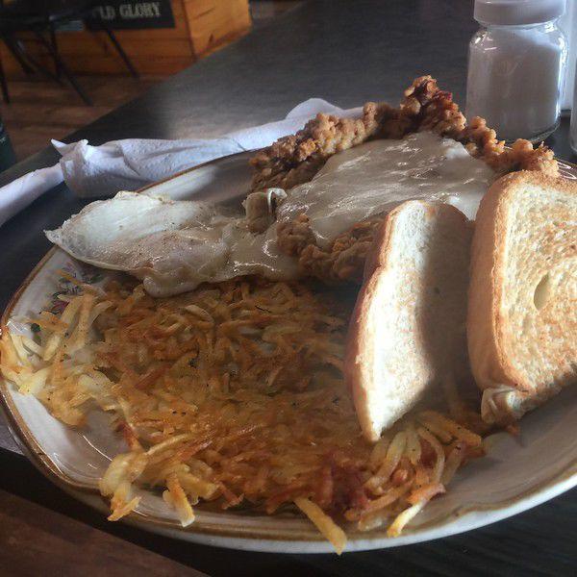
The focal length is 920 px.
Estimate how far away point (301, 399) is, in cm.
38.4
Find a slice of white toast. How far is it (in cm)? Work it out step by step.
Location: (523, 292)
Edge pixels: (515, 417), (531, 173)
Span in the image = sqrt((531 - 515)**2 + (417 - 173)**2) = 245 px
Physical span ~ 10.0 cm
Depth = focal length * physical span / span in the image = 920 * 10.0 / 245 = 37.6 cm
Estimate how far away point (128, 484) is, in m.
0.34
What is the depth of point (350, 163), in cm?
48.0
